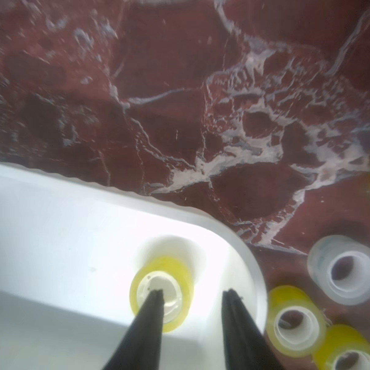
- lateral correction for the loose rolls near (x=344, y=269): Right.
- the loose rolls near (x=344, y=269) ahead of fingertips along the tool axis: 0.066 m.
